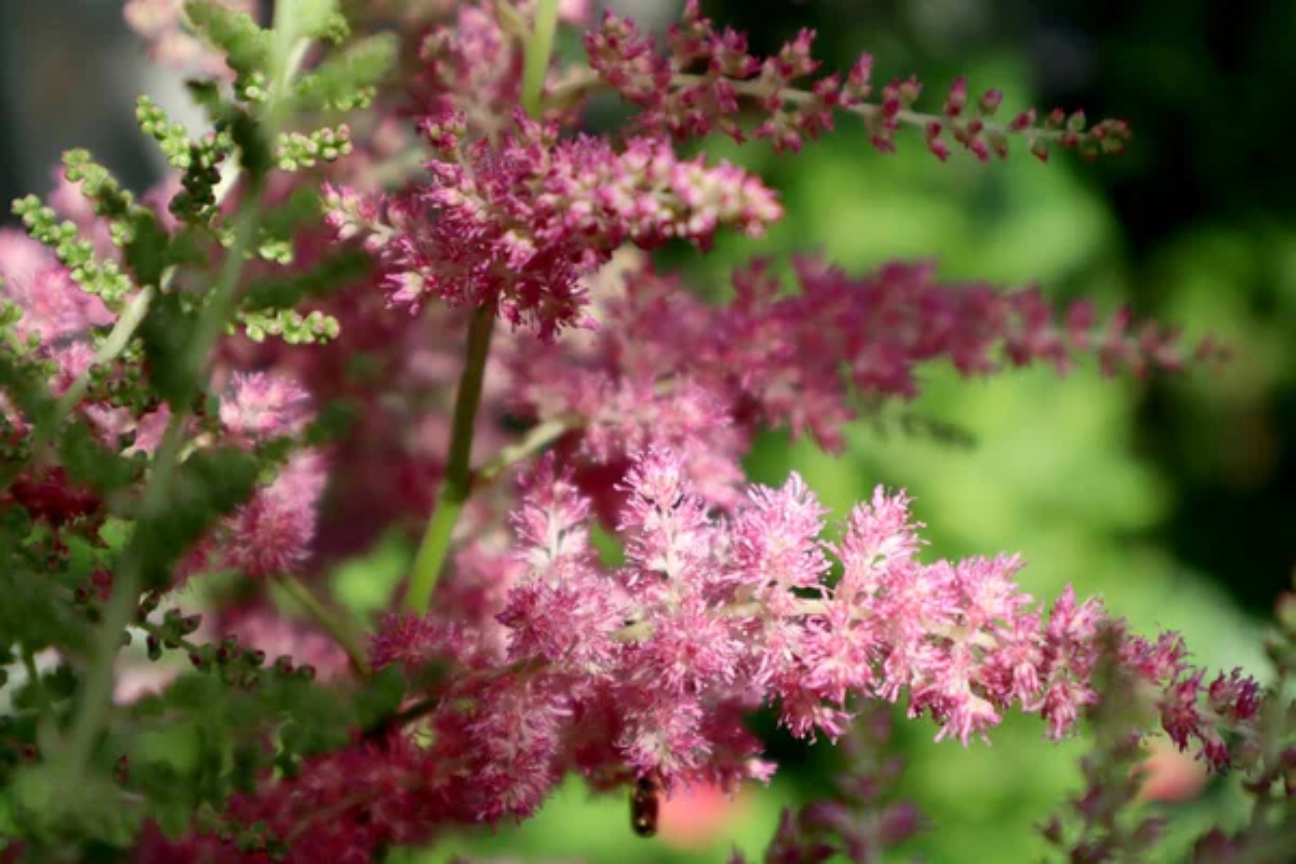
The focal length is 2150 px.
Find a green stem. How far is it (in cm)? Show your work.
Pixel: (119, 618)
Opposite edges: (72, 783), (180, 415)
Apparent size = √((180 − 72)² + (783 − 415)²) = 384 px
Physical size ≈ 4.3 cm
Depth = focal length × physical size / apparent size = 2150 × 4.3 / 384 = 24.1 cm
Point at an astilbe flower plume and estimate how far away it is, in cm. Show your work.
Pixel: (793, 357)
Opposite edges: (515, 383), (1208, 344)
Apparent size = √((1208 − 515)² + (383 − 344)²) = 694 px
Physical size ≈ 11.7 cm
Depth = focal length × physical size / apparent size = 2150 × 11.7 / 694 = 36.2 cm
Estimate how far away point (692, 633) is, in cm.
28.5
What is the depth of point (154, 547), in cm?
24.4
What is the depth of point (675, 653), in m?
0.284
